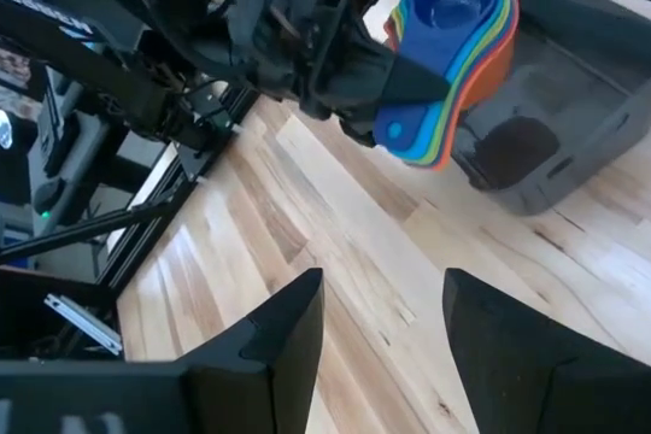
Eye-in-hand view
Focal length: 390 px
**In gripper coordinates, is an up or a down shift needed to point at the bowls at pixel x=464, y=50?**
Up.

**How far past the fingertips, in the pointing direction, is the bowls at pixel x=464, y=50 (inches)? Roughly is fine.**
About 6 in.

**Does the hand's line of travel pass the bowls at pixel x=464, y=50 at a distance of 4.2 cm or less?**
No.

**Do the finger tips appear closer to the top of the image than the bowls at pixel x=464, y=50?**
No.

